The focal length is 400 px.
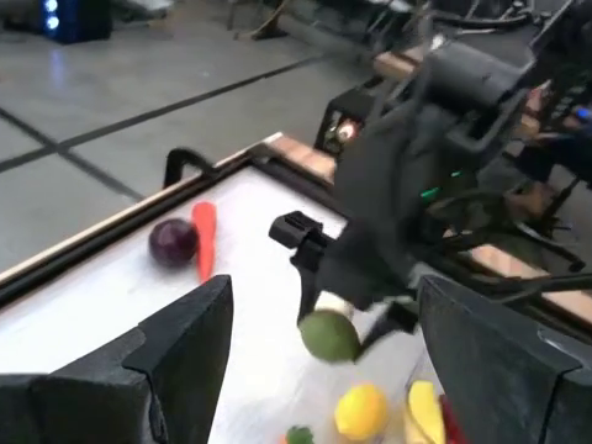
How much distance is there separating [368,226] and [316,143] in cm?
225.1

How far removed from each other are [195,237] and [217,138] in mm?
2184

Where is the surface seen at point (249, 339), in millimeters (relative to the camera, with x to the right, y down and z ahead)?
(-58, 146, 494)

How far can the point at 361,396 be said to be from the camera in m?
0.426

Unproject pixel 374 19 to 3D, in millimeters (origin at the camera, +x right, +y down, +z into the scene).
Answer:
(887, -2302, 4550)

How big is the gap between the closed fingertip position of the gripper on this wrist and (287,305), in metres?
0.457

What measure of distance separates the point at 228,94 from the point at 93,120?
1.165 meters

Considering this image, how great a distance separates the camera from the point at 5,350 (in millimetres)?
401

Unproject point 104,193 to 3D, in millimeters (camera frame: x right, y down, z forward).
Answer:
(-921, -139, 1897)

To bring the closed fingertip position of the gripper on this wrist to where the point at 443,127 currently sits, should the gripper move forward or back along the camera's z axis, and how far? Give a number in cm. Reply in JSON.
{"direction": "forward", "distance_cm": 12.9}

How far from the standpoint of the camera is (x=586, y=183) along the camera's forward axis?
2291mm

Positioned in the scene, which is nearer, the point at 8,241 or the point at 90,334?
the point at 90,334

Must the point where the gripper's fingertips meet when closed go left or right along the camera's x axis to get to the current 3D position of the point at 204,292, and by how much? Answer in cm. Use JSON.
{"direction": "left", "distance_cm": 3.0}

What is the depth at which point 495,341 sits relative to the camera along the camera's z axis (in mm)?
72

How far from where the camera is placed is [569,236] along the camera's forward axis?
2.840 meters

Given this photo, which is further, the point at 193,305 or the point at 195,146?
the point at 195,146

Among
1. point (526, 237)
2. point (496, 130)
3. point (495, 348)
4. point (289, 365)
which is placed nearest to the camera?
point (495, 348)

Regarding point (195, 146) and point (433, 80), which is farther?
point (195, 146)

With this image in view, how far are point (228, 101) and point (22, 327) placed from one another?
9.447ft

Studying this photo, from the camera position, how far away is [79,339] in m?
0.433

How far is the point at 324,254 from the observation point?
31.4 centimetres

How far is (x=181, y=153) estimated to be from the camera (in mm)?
709

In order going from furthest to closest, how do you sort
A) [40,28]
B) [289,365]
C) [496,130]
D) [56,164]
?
[40,28], [56,164], [289,365], [496,130]

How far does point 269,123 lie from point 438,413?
2749mm

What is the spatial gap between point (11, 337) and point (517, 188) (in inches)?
114.62

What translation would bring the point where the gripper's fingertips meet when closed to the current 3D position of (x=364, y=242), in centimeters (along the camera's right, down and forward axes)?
(3.9, -0.6, 16.7)

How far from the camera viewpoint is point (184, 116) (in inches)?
107.11
